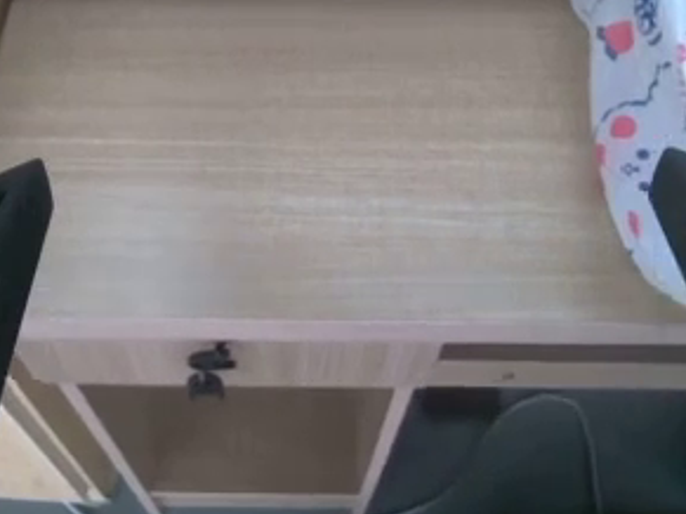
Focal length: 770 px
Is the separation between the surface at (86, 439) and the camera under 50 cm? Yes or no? no
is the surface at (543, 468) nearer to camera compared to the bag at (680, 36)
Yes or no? no
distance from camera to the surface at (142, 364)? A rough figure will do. 46 cm
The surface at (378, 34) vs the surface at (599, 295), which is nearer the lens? the surface at (599, 295)
